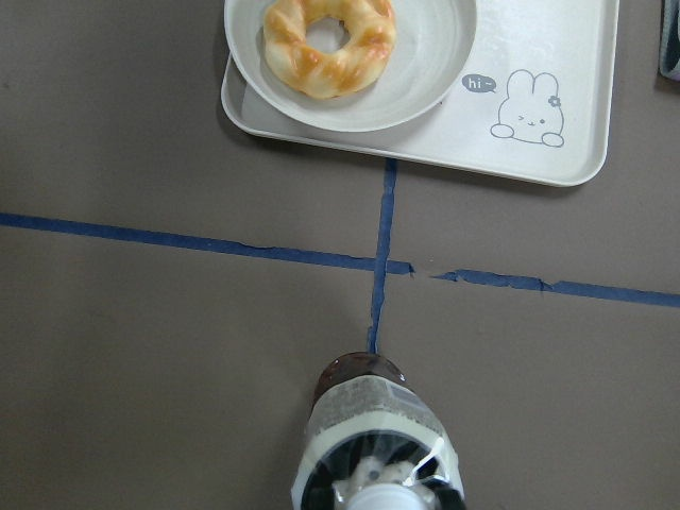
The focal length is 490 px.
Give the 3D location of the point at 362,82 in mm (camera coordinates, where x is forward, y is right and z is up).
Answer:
(379, 17, 132)

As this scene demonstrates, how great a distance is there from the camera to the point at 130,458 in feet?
1.179

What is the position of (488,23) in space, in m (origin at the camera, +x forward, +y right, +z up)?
(0.417, 0.125, 0.195)

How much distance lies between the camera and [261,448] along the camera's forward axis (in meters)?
0.362

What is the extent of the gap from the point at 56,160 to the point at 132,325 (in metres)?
0.148

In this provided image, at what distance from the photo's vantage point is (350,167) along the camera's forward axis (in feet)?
1.299

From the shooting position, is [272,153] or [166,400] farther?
[272,153]

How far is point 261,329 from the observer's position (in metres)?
0.375

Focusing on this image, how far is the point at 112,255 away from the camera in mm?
382

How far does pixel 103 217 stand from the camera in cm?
38.7

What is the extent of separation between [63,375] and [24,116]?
0.212 meters

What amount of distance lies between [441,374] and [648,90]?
0.294 m

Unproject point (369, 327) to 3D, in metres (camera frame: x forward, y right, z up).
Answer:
(0.376, 0.021, -0.057)

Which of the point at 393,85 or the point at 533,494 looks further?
the point at 393,85

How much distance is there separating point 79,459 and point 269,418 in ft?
0.464

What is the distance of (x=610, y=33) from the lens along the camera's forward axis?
413mm

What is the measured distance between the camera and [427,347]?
0.374 m

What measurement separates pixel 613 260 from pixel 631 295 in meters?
0.030

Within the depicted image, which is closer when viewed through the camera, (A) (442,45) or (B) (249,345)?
(B) (249,345)

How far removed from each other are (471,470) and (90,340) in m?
0.300

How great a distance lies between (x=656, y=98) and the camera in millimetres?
409
